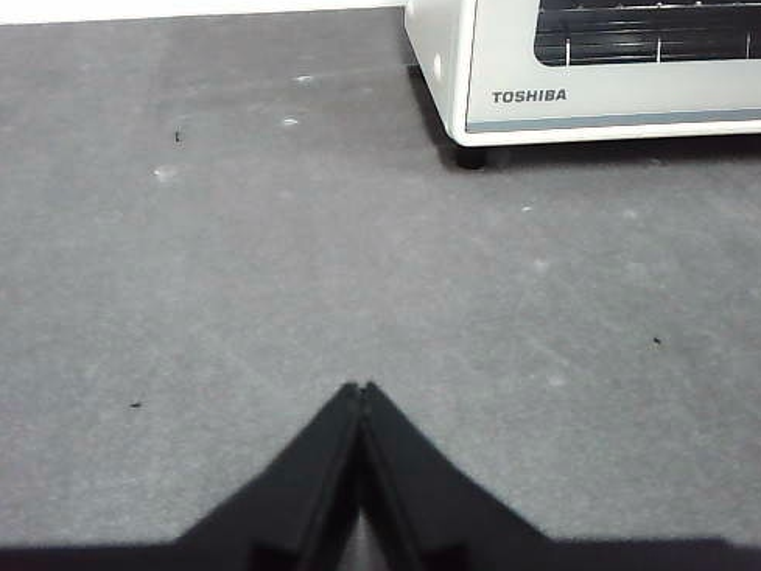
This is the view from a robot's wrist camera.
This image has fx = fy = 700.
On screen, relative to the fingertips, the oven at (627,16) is higher.
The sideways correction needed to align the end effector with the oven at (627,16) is 13.7 centimetres right.
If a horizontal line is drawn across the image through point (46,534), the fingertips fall above it.
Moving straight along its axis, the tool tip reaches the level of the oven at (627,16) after 28.1 centimetres.
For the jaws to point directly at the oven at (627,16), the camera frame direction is up.
